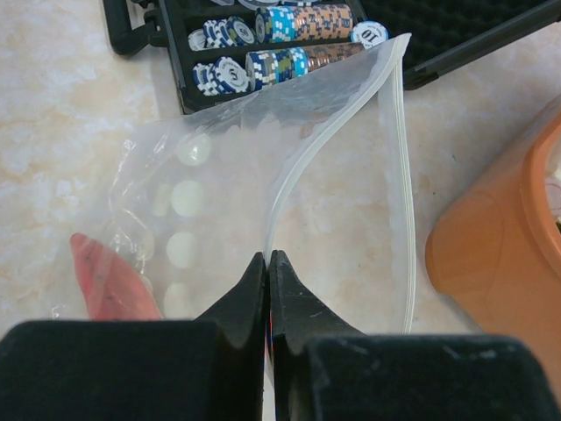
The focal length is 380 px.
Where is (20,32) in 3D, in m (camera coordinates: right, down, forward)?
(-0.275, -0.188, 0.388)

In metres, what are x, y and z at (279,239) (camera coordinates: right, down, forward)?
(-0.002, 0.028, 0.373)

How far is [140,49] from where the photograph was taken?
38.9 cm

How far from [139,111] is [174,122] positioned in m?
0.039

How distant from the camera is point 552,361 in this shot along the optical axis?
0.977 ft

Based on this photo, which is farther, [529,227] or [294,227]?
[294,227]

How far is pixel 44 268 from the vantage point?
31.8 cm

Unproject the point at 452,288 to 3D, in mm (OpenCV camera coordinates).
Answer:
(162, 73, 359)

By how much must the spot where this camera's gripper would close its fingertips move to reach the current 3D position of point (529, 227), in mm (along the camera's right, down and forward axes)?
(168, -8, 103)

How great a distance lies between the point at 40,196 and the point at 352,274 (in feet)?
0.994

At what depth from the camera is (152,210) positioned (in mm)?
345

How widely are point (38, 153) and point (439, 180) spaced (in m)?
0.422

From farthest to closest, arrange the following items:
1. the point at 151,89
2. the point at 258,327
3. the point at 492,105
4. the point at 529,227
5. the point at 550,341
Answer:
1. the point at 492,105
2. the point at 151,89
3. the point at 550,341
4. the point at 529,227
5. the point at 258,327

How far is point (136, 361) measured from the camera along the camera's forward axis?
31 mm

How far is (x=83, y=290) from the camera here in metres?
0.317

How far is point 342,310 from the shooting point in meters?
0.363

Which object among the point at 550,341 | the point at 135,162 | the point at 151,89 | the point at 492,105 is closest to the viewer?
the point at 550,341

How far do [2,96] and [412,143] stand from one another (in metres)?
0.438

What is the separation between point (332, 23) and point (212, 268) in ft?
0.917

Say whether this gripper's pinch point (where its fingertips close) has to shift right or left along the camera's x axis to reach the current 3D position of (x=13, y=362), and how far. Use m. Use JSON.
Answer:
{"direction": "left", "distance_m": 0.018}

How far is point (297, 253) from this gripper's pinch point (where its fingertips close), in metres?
0.225

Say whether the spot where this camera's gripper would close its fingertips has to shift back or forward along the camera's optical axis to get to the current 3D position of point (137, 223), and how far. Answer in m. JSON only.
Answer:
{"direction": "forward", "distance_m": 0.193}

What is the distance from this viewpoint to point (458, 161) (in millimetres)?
452

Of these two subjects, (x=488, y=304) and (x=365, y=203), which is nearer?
(x=488, y=304)

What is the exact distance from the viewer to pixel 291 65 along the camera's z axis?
363 mm

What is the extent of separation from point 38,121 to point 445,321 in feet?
1.471

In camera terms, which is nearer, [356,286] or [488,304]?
[488,304]
